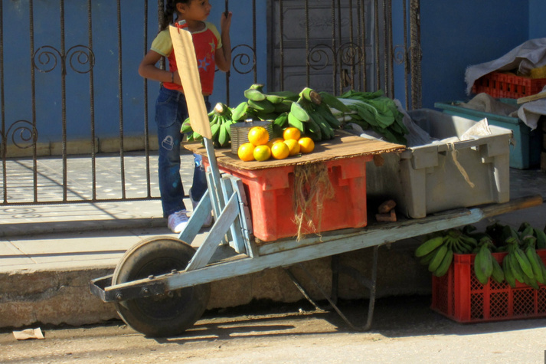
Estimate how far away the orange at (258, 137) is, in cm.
712.1
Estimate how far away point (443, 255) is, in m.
8.195
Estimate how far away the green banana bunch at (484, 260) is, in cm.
788.7
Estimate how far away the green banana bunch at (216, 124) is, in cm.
801.6
